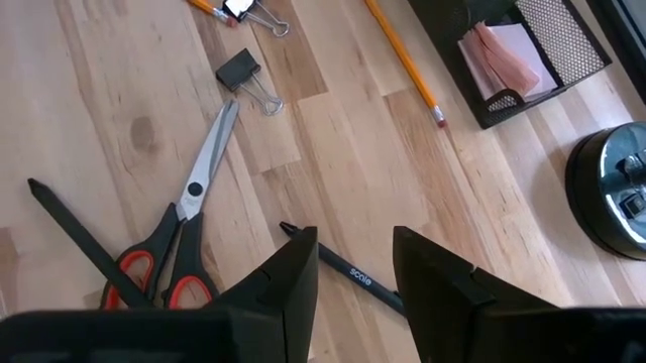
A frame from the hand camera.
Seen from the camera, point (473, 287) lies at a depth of 64 millimetres.
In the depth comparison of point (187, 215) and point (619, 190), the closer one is point (187, 215).
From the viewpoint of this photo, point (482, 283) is 66 millimetres away.
